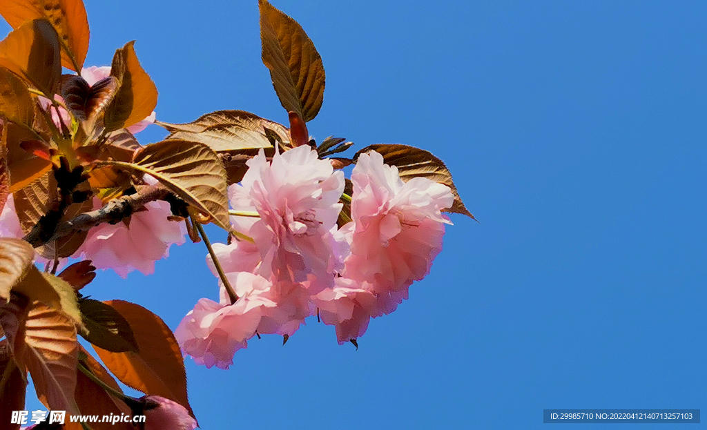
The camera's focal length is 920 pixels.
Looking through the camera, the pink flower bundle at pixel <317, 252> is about 15.1 inches away.
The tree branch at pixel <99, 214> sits 13.8 inches from the camera.
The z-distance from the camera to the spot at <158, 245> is 17.5 inches.
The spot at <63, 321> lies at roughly 12.8 inches from the camera.
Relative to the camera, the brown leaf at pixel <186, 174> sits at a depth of 13.9 inches.
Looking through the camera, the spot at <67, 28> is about 16.2 inches away.
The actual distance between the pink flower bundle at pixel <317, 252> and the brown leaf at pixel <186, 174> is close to 2.6 inches.
